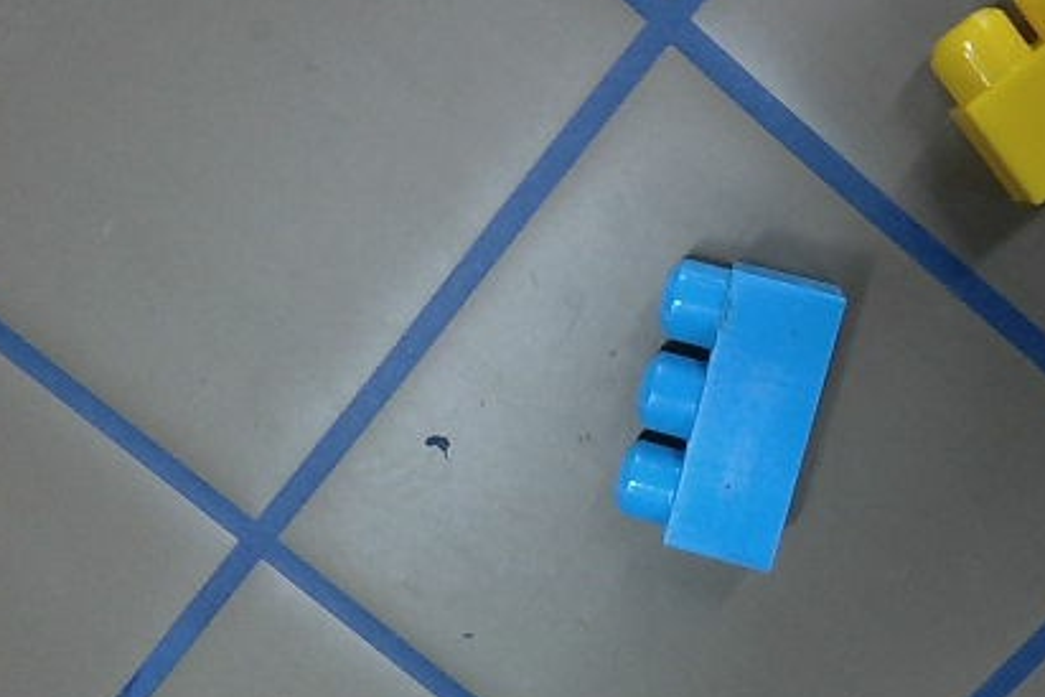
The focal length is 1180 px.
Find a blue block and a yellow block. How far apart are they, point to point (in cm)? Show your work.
Blue block: at (738, 400), depth ≈ 38.2 cm
Yellow block: at (1043, 108), depth ≈ 35.7 cm
Difference across the image ≈ 12.7 cm
Depth difference = 38.2 - 35.7 = 2.5 cm
Total distance = √(difference across the image² + depth difference²) = √(12.7² + 2.5²) = 12.9 cm
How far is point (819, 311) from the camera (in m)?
0.374
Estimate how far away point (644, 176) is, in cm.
39.9
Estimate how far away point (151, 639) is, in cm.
44.7
